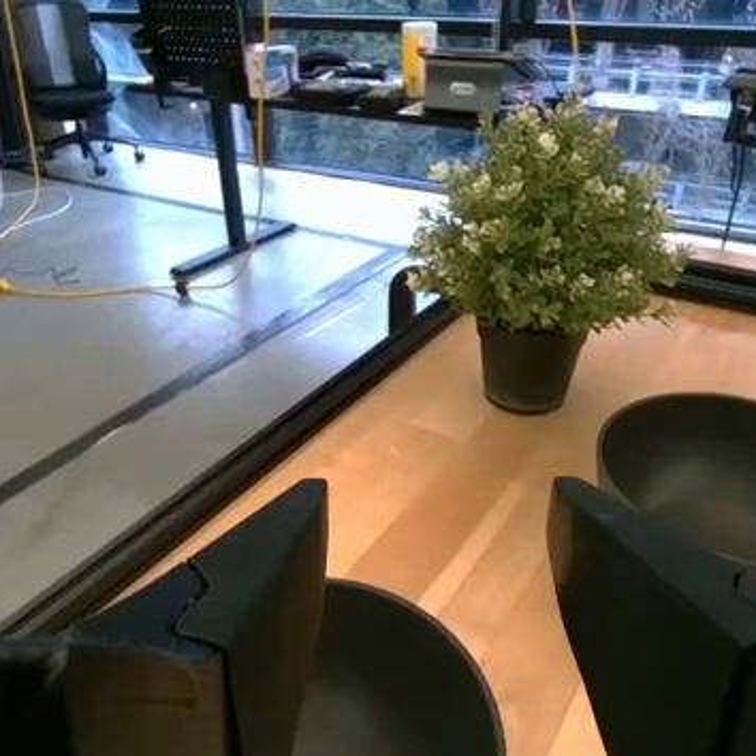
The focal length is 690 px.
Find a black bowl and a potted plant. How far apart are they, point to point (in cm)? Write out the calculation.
Black bowl: at (750, 479), depth: about 43.3 cm
Potted plant: at (541, 253), depth: about 44.0 cm
Gap across the image: about 19.4 cm
Depth gap = 44.0 - 43.3 = 0.7 cm
Distance = sqrt(gap across the image^2 + depth gap^2) = sqrt(19.4^2 + 0.7^2) = 19.4 cm
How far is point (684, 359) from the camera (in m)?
0.633
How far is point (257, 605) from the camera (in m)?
0.065
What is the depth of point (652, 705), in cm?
7.4
